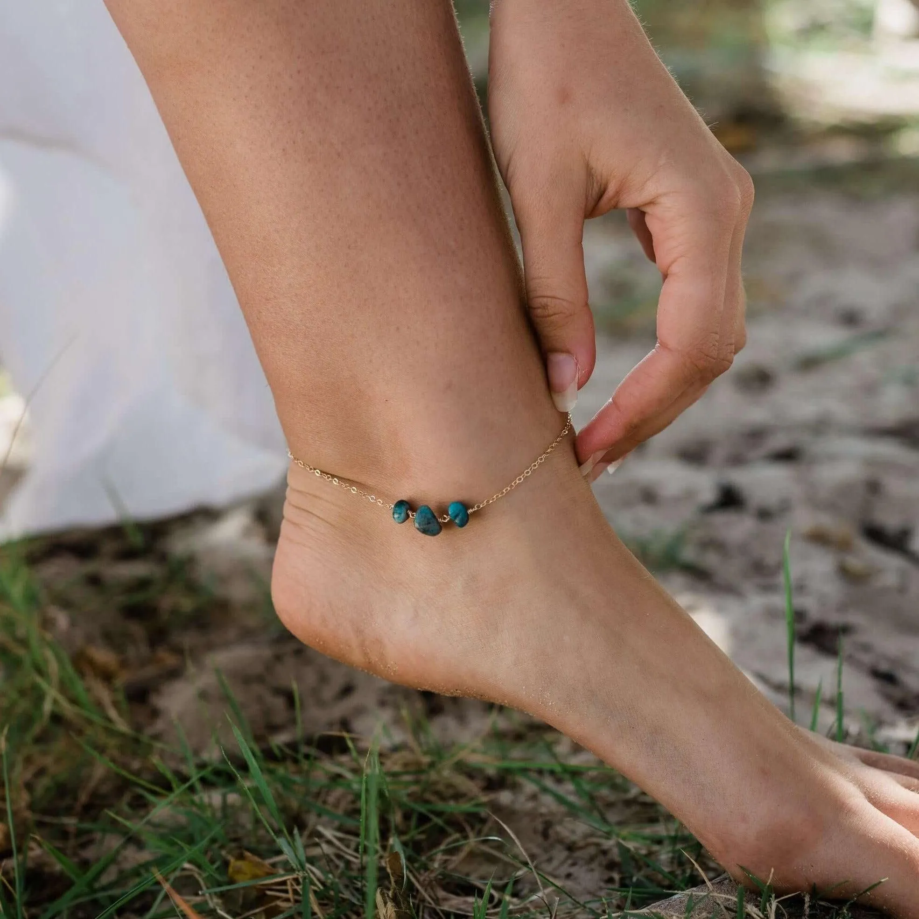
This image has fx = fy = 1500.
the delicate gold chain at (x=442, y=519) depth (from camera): 0.43 m
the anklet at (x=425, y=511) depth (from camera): 0.42 m
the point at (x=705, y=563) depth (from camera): 0.59 m
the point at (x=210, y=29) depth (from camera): 0.40 m
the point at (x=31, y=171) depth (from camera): 0.64 m
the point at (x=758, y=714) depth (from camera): 0.43 m
